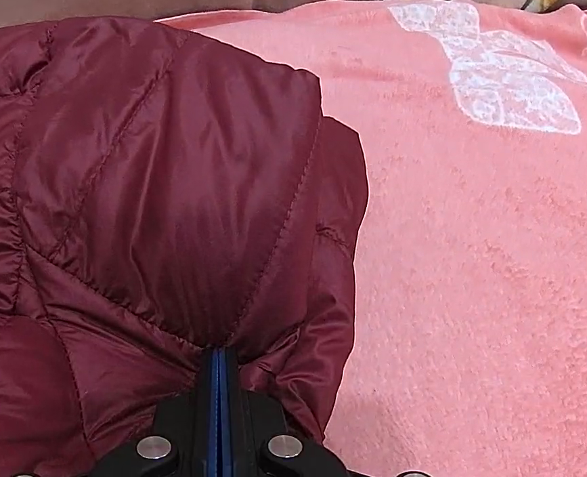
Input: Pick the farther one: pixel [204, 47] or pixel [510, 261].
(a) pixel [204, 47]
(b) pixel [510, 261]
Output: b
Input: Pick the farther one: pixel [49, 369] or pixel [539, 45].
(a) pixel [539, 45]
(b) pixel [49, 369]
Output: a
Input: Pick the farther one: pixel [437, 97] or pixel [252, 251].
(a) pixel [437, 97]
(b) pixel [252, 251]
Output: a
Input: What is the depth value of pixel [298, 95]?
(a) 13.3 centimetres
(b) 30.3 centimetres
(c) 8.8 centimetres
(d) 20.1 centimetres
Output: a
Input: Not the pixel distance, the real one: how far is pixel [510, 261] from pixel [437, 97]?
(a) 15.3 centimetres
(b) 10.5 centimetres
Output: a
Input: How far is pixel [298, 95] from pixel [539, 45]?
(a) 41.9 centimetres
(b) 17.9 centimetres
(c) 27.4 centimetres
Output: a
